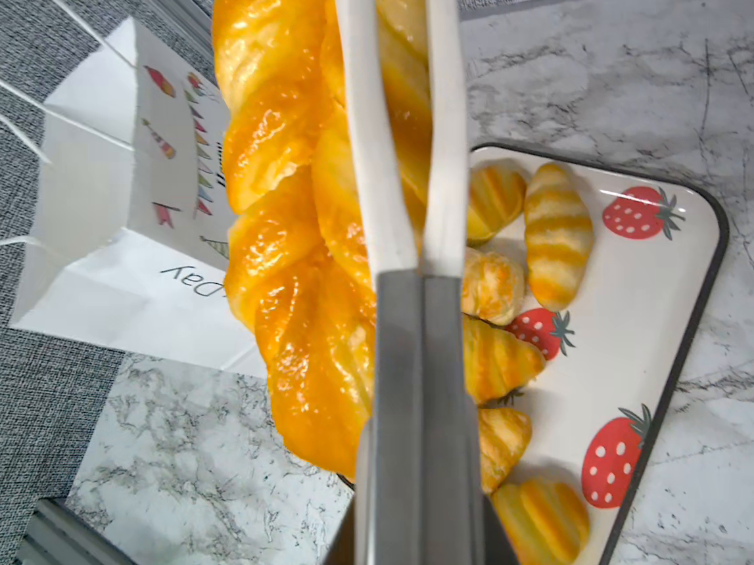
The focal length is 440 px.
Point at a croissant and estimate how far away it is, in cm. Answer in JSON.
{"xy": [557, 226], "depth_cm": 38.8}
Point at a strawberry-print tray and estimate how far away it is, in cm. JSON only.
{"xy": [614, 344], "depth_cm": 37.1}
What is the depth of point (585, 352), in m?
0.379
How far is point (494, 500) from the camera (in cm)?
33.6
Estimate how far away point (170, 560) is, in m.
0.503
